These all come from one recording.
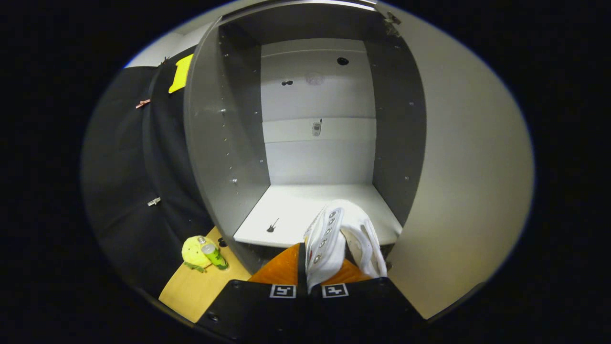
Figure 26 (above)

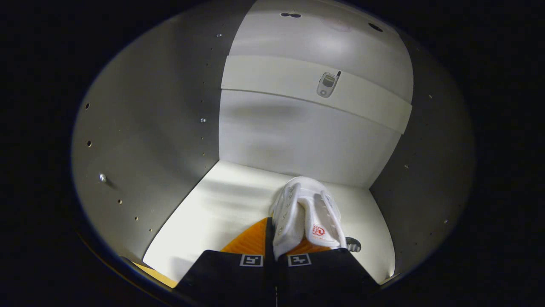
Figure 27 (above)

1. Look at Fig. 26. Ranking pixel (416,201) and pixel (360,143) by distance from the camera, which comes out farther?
Pixel (360,143).
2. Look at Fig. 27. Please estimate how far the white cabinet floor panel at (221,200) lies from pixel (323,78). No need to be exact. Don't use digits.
Twenty-six centimetres.
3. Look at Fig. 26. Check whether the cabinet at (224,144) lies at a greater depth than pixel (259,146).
No.
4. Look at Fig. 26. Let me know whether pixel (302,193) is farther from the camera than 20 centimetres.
Yes.
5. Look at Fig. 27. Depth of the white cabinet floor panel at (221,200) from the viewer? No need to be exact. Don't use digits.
Eighteen centimetres.
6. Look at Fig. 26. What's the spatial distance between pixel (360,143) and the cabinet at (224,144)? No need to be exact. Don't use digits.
Thirty-six centimetres.
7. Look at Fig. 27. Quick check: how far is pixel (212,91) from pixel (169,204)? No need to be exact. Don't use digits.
Nineteen centimetres.
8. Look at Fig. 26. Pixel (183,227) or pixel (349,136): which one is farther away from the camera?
Pixel (183,227).
